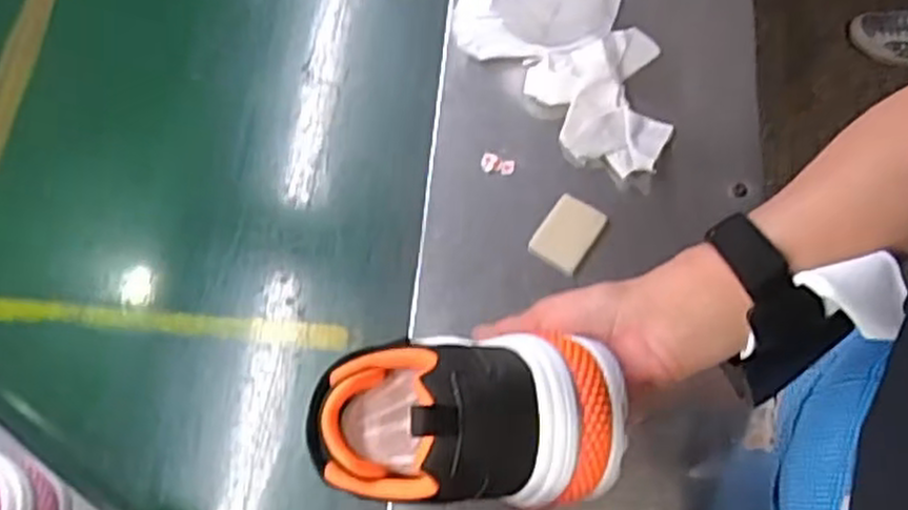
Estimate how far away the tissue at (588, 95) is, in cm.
66.4
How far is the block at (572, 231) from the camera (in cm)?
62.4
